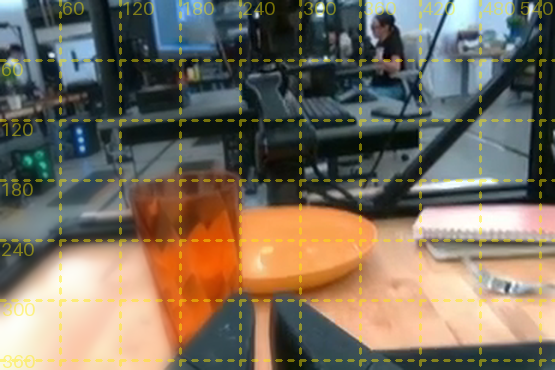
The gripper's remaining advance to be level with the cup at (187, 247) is 249 millimetres.
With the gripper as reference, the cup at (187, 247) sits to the left.
